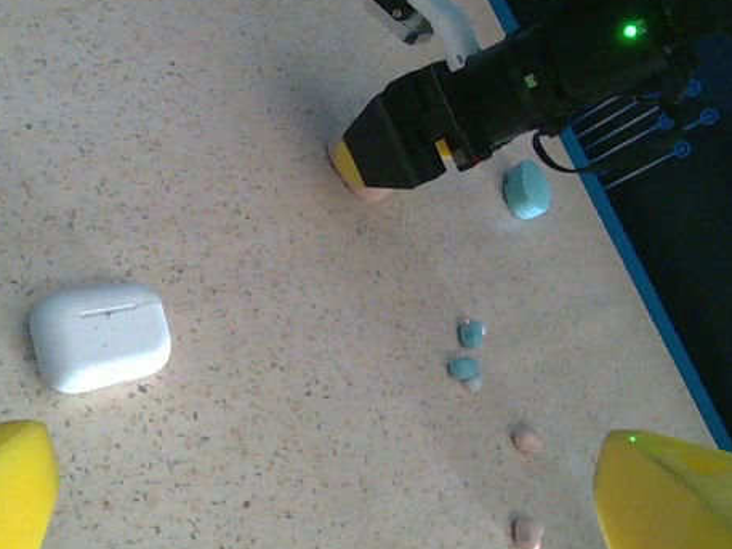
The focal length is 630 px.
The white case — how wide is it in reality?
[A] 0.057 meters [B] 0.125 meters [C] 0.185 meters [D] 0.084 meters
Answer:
A
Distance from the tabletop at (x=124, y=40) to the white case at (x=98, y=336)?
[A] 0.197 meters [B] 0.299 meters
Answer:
A
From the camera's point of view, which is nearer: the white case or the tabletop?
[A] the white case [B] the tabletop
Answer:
A
